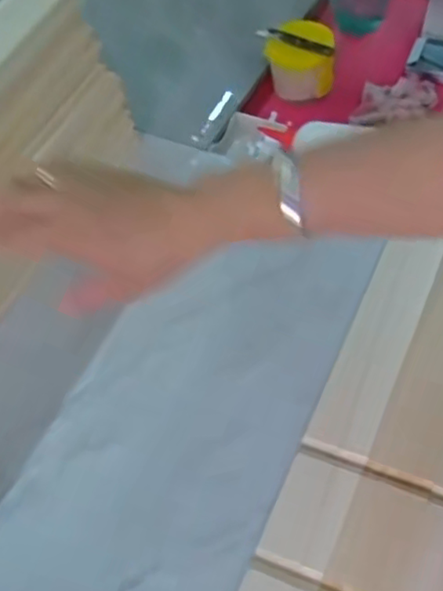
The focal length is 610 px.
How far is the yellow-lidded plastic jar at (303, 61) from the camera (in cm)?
74.5
